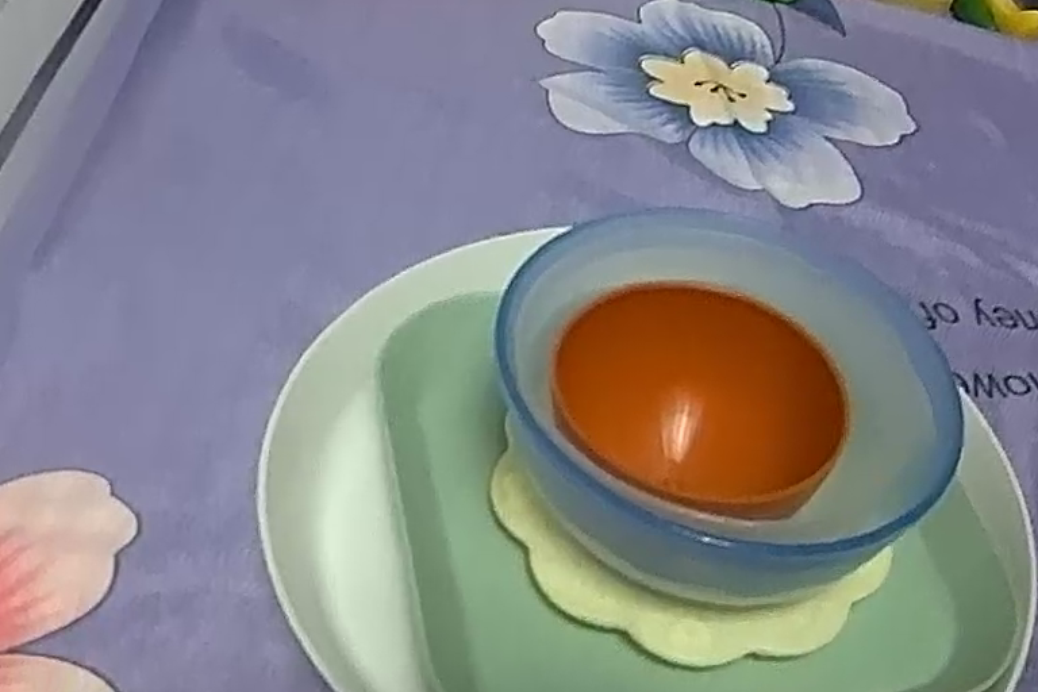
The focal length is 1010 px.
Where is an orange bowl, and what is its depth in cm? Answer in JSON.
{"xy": [700, 411], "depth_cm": 22.3}
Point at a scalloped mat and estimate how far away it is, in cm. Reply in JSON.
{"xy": [680, 614], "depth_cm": 20.3}
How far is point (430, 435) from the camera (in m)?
0.246
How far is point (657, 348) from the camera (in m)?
0.222
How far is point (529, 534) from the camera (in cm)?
22.1
